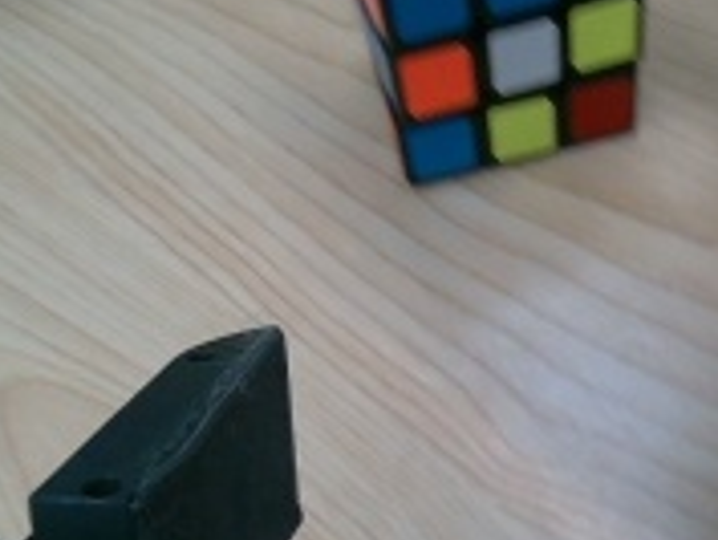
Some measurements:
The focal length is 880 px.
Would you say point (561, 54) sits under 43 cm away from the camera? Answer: yes
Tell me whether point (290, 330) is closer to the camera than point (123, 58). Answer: yes
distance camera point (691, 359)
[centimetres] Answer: 16.2
